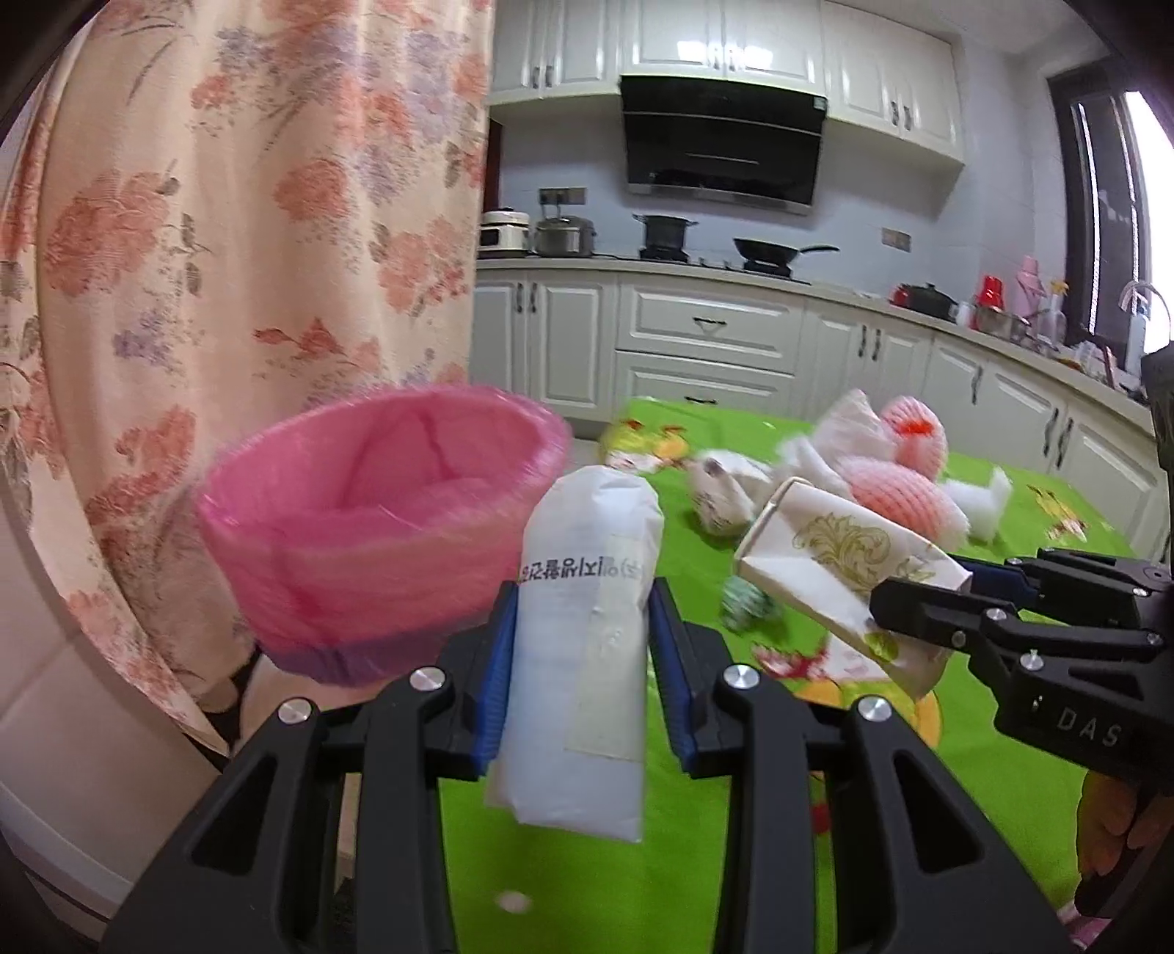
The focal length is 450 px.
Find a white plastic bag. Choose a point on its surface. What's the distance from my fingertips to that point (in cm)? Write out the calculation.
Where the fingertips would meet: at (583, 601), depth ≈ 13.1 cm
White plastic bag: at (569, 766), depth ≈ 8.1 cm
Ahead = object depth - fingertip depth = 8.1 - 13.1 = -5.0 cm
Right of the fingertips ≈ -0.3 cm
Down from the fingertips ≈ 2.4 cm
Distance = √(ahead² + right² + down²) = √((-5.0)² + (-0.3)² + 2.4²) = 5.6 cm
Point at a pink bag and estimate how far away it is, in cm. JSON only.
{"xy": [365, 528], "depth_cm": 16.9}
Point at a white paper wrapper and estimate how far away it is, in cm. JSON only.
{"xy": [817, 551], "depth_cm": 15.3}
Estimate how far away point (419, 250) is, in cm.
52.5
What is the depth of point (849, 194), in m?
1.611
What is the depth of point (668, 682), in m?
0.083
